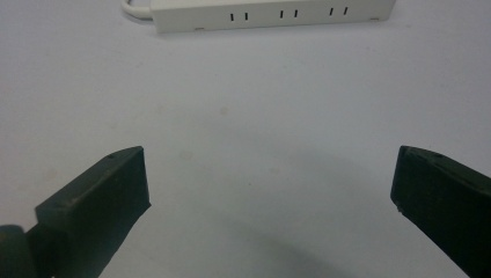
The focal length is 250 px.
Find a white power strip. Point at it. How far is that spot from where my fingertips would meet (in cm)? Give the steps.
Where the fingertips would meet: at (265, 153), depth ≈ 11.2 cm
White power strip: at (180, 15), depth ≈ 21.8 cm
Forward = object depth - fingertip depth = 21.8 - 11.2 = 10.6 cm
Right of the fingertips ≈ -6.5 cm
Down from the fingertips ≈ -11.4 cm
Straight-line distance = sqrt(forward^2 + right^2 + down^2) = sqrt(10.6^2 + (-6.5)^2 + (-11.4)^2) = 16.9 cm
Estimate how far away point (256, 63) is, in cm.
20.8
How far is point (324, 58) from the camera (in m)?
0.208
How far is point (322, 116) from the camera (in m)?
0.179
